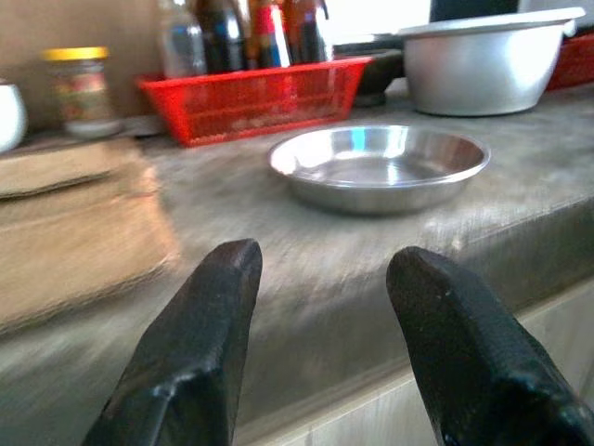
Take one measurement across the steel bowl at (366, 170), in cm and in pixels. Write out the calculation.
True size ≈ 13.3 cm
Opposite edges: (279, 173), (484, 167)
Apparent size = √((484 - 279)² + (173 - 167)²) = 205 px
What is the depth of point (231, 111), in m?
0.46
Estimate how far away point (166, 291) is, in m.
0.18
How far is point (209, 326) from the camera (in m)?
0.06
